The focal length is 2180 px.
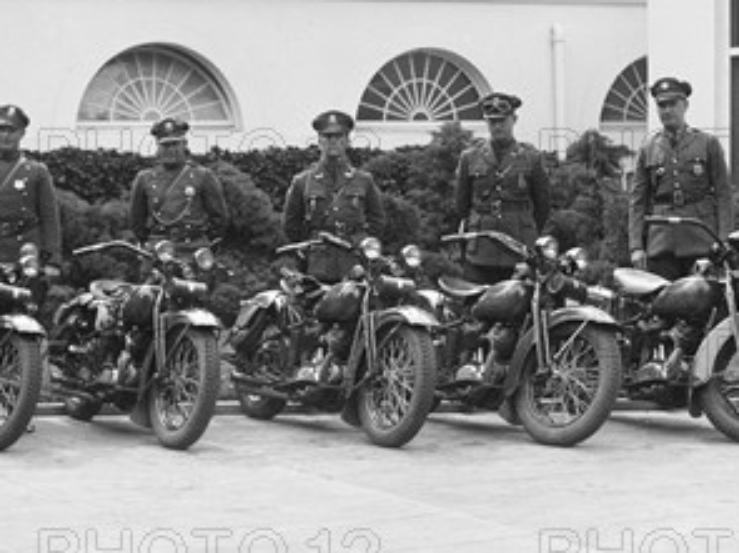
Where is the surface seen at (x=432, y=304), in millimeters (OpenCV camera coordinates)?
(362, 160, 12658)

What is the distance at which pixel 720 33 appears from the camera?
20.8 m

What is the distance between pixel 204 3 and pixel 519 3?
4.42m

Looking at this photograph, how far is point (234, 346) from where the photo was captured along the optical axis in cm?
1318

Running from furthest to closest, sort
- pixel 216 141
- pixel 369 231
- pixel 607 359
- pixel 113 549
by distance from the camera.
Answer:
pixel 216 141 → pixel 369 231 → pixel 607 359 → pixel 113 549

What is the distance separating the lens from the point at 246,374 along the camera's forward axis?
13.1m

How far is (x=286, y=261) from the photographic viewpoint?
46.1 ft

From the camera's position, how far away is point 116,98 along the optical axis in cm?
2680

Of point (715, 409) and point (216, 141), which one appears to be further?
point (216, 141)

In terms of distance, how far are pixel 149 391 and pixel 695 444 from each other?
305 centimetres

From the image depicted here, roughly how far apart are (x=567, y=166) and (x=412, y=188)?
1.47 m

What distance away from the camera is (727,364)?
11884mm

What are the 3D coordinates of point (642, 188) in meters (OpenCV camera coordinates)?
(1.64, -0.53, 13.21)

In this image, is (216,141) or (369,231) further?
(216,141)

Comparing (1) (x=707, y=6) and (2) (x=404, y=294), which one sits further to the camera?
(1) (x=707, y=6)

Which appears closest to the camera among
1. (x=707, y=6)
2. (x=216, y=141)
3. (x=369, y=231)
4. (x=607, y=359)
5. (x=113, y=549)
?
(x=113, y=549)

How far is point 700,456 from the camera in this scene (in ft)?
37.3

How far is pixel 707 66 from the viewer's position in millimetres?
20888

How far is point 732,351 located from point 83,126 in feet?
50.8

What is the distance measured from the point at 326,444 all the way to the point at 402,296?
958 millimetres

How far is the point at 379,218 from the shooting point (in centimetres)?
1366

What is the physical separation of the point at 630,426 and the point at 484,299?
1182 millimetres

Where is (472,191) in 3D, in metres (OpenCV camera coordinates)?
(0.64, -0.53, 13.71)
